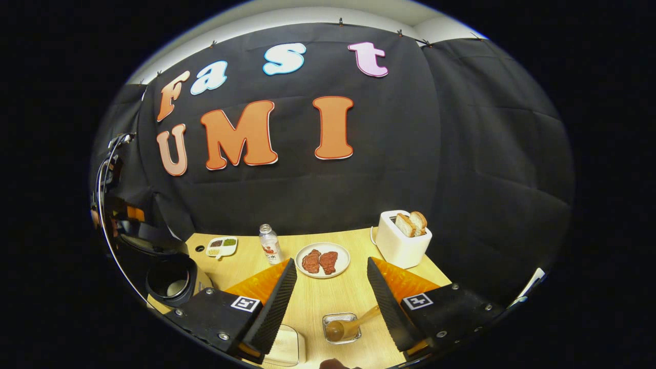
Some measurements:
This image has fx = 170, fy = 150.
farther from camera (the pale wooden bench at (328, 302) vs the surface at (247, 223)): the surface at (247, 223)
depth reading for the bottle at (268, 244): 473 mm
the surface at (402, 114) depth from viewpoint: 619 mm
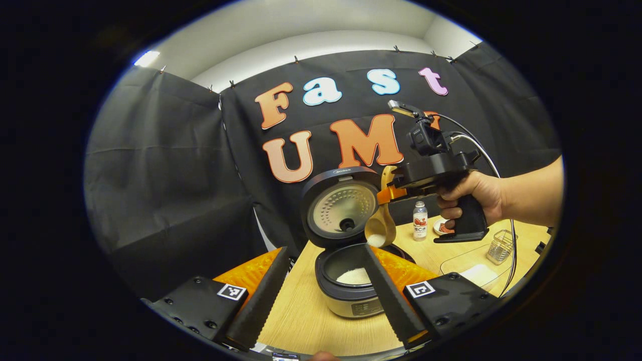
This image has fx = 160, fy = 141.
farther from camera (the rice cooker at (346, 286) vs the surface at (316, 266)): the surface at (316, 266)
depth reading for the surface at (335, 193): 357 mm
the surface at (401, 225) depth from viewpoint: 770 mm
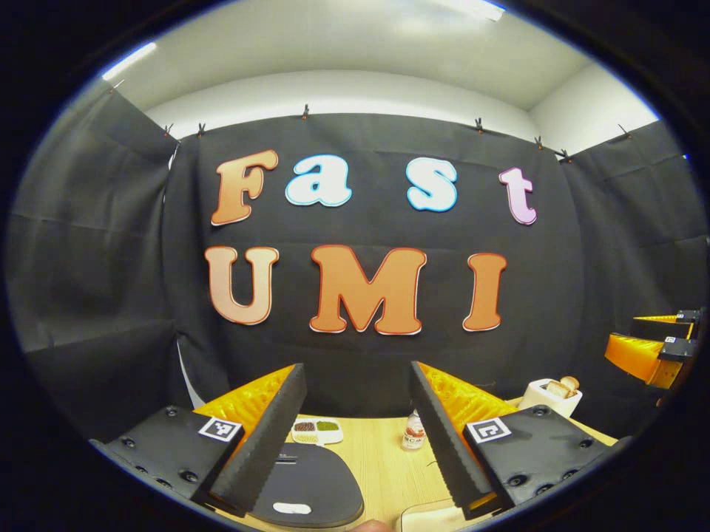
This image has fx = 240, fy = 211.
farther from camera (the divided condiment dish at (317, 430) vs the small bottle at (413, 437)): the divided condiment dish
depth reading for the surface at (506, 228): 671 mm
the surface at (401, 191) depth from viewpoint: 717 mm
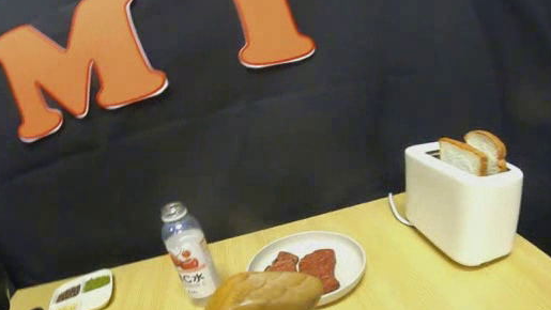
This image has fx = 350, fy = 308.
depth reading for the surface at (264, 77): 677 mm
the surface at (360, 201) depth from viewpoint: 782 mm
